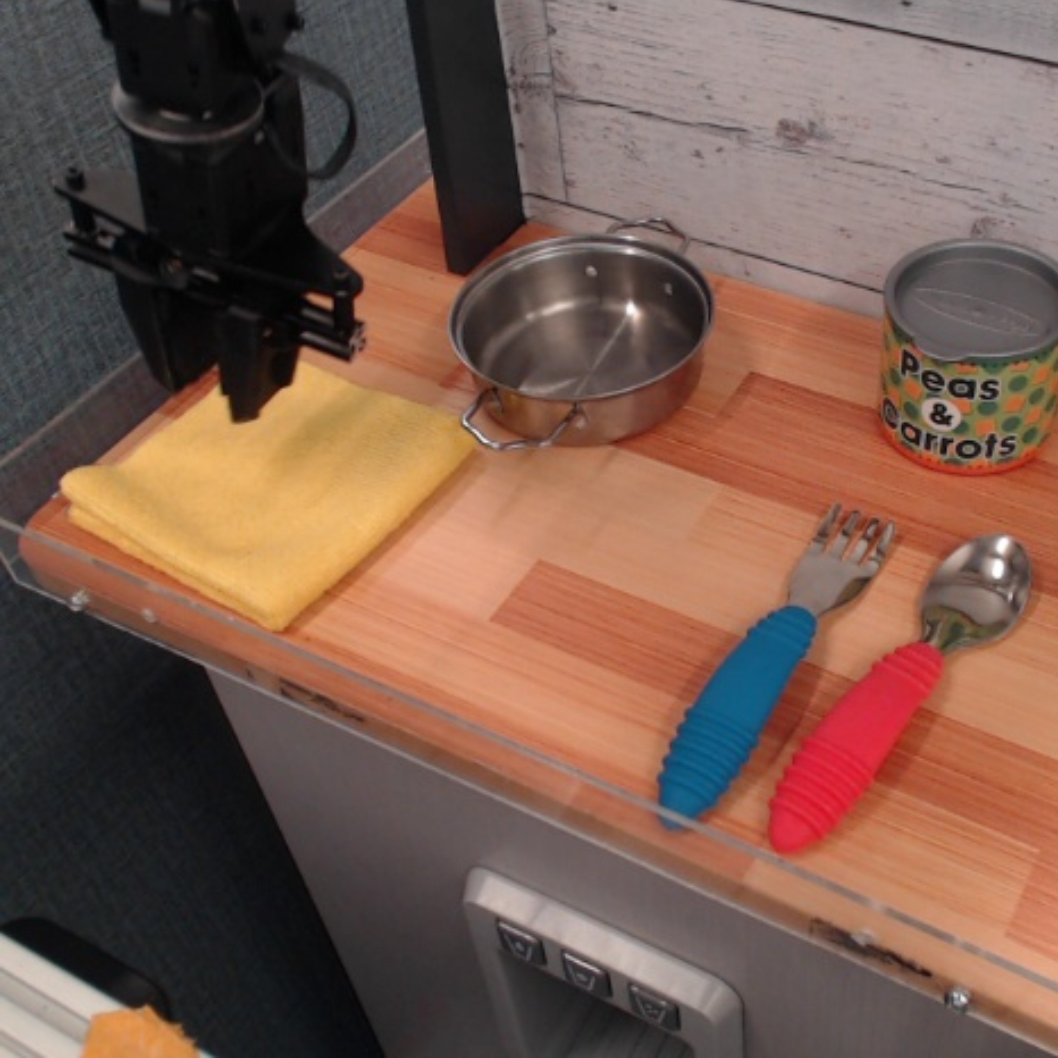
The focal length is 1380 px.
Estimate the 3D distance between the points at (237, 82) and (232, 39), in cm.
1.4
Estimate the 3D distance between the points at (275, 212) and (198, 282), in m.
0.033
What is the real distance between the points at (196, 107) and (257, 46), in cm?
2.4
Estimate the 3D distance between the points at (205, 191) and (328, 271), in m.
0.041
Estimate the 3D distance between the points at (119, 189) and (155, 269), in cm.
2.6
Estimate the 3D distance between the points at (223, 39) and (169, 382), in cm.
13.1
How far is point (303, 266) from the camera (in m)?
0.417
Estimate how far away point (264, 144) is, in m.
0.410
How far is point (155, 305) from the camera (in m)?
0.434
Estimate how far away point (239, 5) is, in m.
0.358
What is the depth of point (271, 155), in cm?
41.6
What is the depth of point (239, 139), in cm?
38.7
